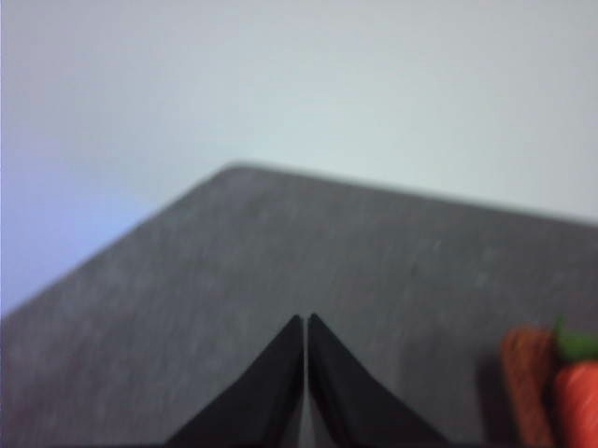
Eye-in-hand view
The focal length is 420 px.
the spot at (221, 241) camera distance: 0.539m
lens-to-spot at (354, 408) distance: 0.078m
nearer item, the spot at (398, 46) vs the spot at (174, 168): The spot at (398, 46)
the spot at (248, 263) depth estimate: 0.498m
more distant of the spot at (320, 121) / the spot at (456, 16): The spot at (320, 121)
